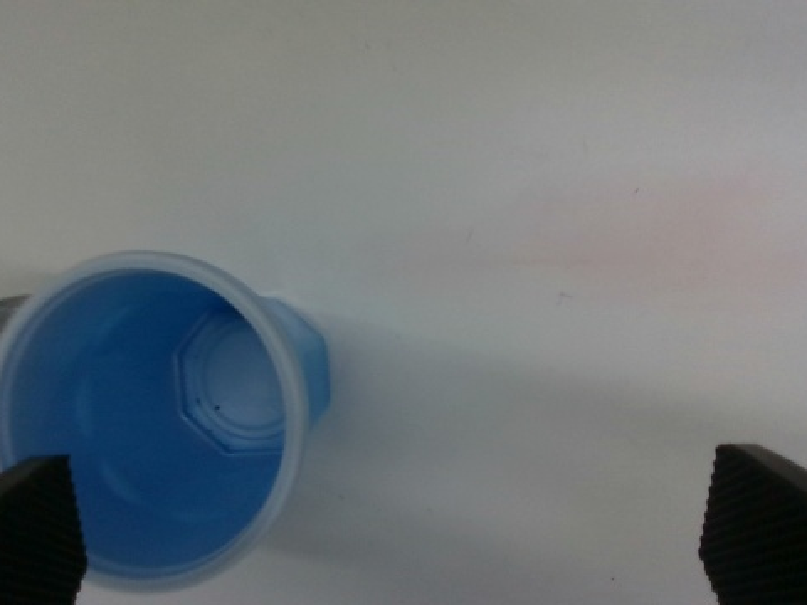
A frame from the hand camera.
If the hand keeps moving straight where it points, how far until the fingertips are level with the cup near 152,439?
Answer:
0.097 metres
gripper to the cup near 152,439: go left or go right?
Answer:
Left
